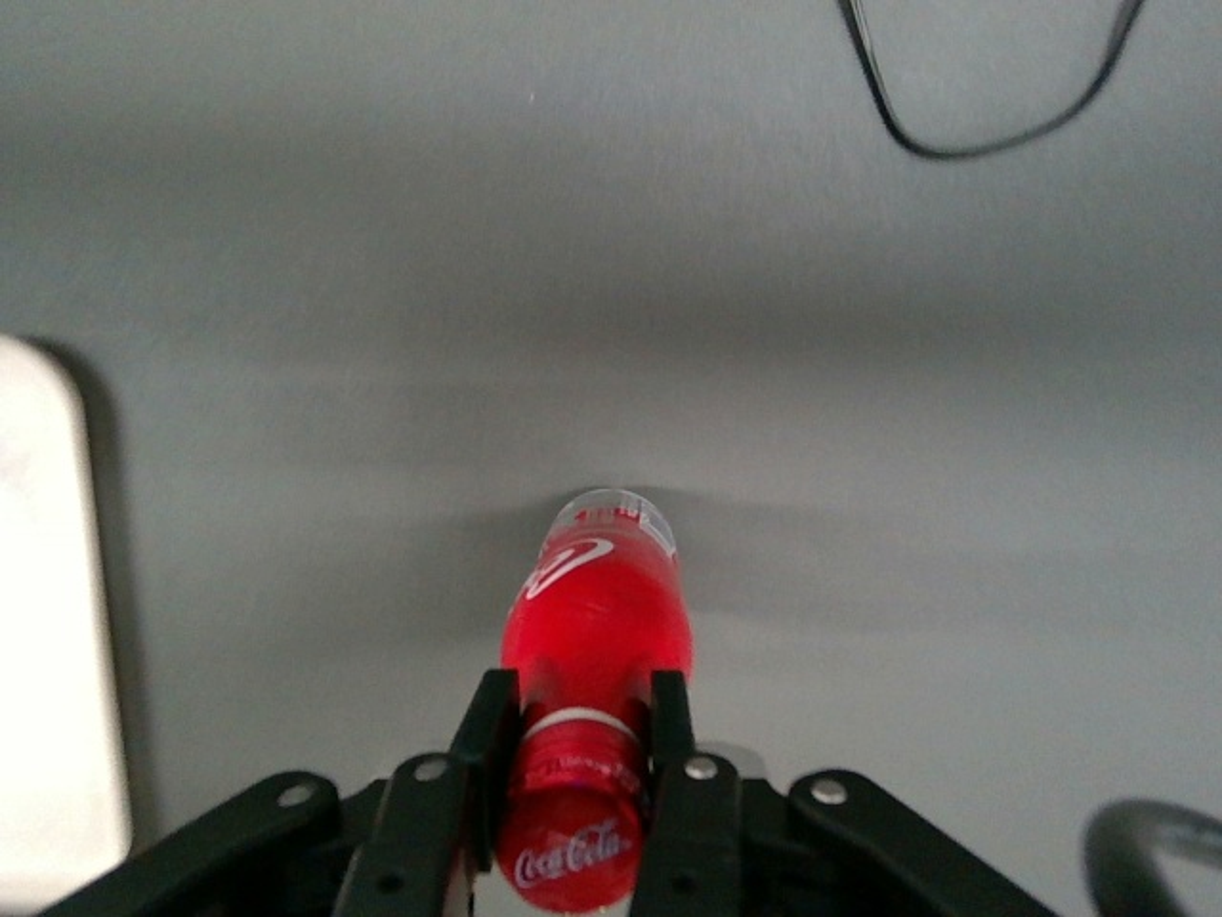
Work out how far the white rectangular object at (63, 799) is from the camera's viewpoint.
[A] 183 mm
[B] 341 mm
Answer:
[B]
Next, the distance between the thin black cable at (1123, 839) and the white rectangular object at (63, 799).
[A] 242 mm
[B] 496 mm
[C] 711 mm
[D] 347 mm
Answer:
[B]
